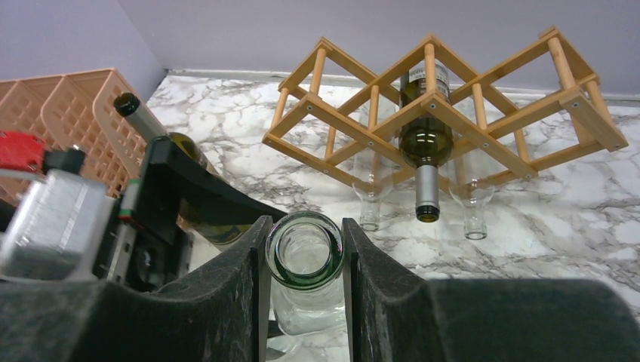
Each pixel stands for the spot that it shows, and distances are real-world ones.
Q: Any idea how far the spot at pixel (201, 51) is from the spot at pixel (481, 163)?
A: The distance of the spot at pixel (201, 51) from the spot at pixel (481, 163) is about 728 mm.
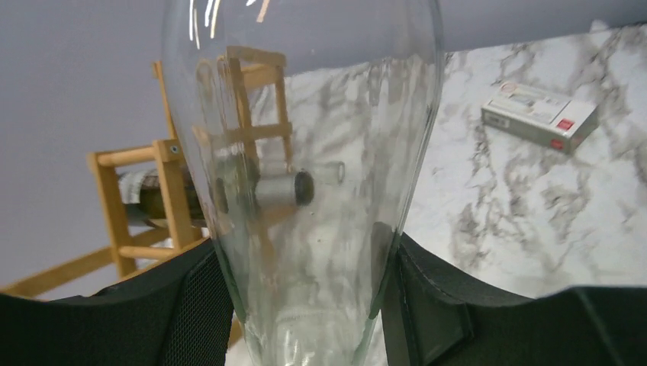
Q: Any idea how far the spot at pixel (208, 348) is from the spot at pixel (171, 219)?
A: The distance of the spot at pixel (208, 348) from the spot at pixel (171, 219) is about 246 mm.
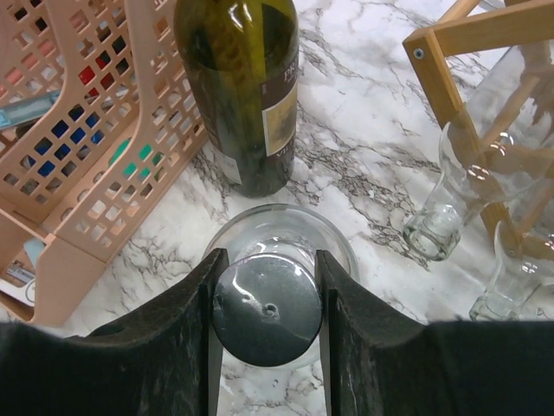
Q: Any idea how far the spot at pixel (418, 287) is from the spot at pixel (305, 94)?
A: The distance of the spot at pixel (418, 287) from the spot at pixel (305, 94) is about 239 mm.
